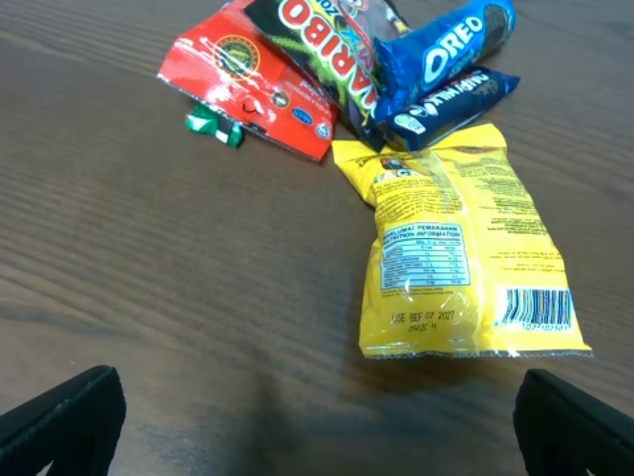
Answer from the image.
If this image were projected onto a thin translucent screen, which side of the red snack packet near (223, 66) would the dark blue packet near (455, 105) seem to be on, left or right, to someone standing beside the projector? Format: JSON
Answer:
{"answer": "right"}
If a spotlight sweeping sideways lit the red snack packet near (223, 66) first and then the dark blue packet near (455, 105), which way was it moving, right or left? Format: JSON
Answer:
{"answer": "right"}
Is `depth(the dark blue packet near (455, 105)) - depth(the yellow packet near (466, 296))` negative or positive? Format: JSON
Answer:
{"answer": "positive"}
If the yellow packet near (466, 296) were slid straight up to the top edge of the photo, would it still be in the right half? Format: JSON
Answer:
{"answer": "yes"}
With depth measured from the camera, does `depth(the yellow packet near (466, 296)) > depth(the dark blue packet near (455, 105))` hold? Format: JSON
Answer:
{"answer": "no"}
